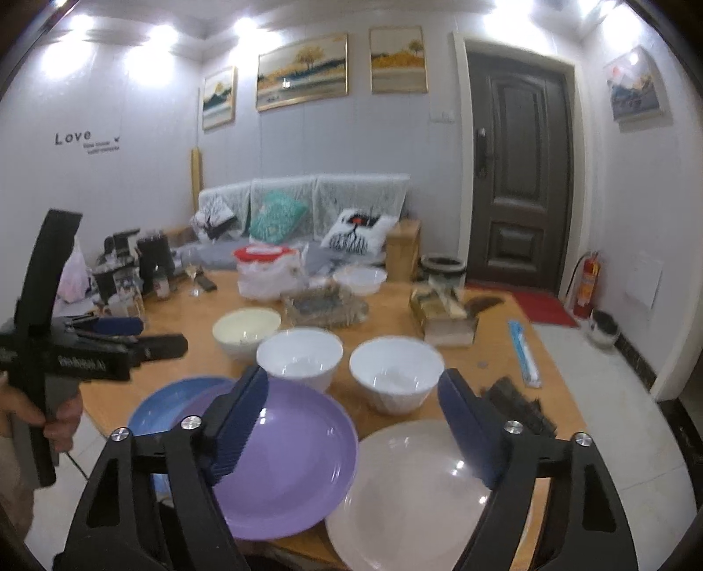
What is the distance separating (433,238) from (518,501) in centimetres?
192.0

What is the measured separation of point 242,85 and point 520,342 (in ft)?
8.644

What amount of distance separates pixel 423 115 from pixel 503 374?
179.0cm

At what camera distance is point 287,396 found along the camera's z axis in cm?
29.3

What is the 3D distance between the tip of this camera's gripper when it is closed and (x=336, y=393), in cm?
25.7

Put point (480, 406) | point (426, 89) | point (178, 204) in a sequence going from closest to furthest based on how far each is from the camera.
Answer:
point (480, 406) → point (426, 89) → point (178, 204)

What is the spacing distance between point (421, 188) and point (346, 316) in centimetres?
150.6

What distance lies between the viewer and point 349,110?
1.609m

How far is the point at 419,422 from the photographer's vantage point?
27.6cm

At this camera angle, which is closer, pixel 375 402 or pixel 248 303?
pixel 375 402

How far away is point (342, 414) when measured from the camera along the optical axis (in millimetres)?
259

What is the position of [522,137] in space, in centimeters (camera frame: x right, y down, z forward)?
(131.1, -123.1, 148.5)

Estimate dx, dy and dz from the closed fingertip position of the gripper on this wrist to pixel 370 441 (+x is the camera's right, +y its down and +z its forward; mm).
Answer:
(20, 113, 126)

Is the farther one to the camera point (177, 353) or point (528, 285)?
point (528, 285)

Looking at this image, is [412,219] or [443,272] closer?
[443,272]

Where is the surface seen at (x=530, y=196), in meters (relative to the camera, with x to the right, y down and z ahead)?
(1.391, -0.792, 1.652)

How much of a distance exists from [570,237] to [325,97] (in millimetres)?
2184

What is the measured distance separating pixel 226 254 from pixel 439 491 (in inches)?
68.57

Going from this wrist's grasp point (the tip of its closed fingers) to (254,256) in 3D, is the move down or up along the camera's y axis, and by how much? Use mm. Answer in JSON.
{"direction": "up", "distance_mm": 142}

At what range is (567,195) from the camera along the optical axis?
4.993ft

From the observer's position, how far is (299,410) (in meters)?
0.283

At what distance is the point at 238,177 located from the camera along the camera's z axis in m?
2.031

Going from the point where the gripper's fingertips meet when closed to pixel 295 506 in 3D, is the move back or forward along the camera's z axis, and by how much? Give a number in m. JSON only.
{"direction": "forward", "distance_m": 0.047}

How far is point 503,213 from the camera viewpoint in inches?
69.89

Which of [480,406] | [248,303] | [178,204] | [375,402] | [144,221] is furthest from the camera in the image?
[178,204]

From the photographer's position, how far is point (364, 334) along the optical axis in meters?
0.522

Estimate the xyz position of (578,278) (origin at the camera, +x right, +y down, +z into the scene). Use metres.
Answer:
(1.705, -0.152, 1.488)
